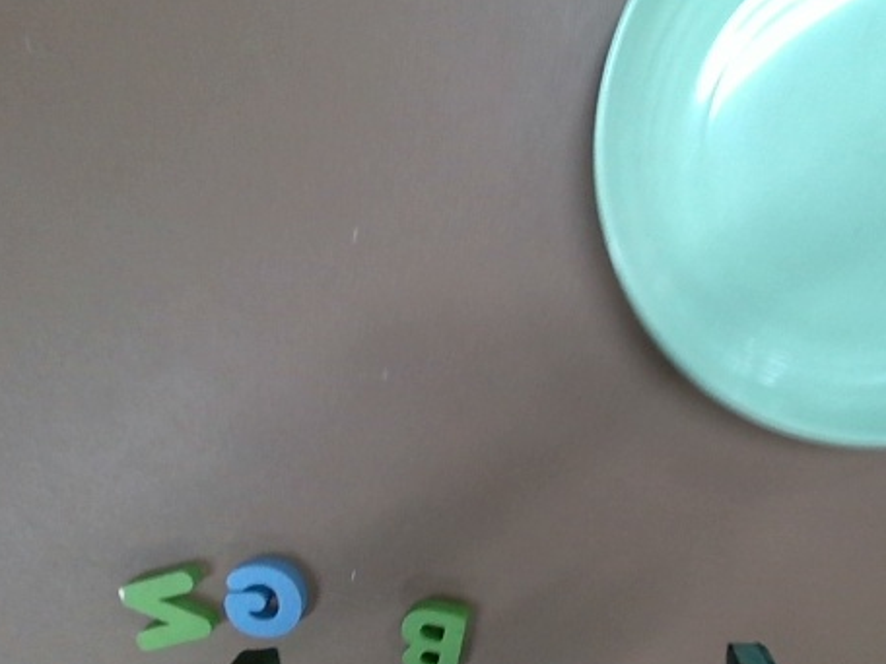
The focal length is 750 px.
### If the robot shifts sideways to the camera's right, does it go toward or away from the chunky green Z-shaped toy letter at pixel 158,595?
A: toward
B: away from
B: away from

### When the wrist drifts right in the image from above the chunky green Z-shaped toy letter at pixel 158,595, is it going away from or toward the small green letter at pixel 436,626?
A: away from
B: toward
B: toward

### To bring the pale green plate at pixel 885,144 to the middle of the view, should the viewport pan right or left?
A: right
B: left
A: right

